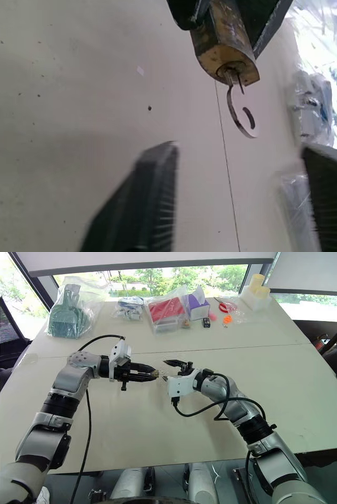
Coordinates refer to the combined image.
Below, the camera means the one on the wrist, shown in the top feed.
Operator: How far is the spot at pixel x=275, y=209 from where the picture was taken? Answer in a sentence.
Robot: In camera coordinates, the spot at pixel x=275, y=209 has a depth of 0.316 metres.
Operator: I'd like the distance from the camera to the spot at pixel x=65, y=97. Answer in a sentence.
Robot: The estimated depth of the spot at pixel x=65, y=97 from the camera is 0.158 metres.
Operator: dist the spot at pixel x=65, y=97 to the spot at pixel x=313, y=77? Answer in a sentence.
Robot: As the crow flies, the spot at pixel x=65, y=97 to the spot at pixel x=313, y=77 is 0.400 metres.
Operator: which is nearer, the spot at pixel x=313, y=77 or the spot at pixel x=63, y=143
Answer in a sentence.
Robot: Weighing the spot at pixel x=313, y=77 against the spot at pixel x=63, y=143 for camera distance, the nearer is the spot at pixel x=63, y=143.
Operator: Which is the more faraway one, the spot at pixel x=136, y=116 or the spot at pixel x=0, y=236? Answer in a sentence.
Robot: From the camera's viewpoint, the farther of the spot at pixel x=136, y=116 and the spot at pixel x=0, y=236 is the spot at pixel x=136, y=116.
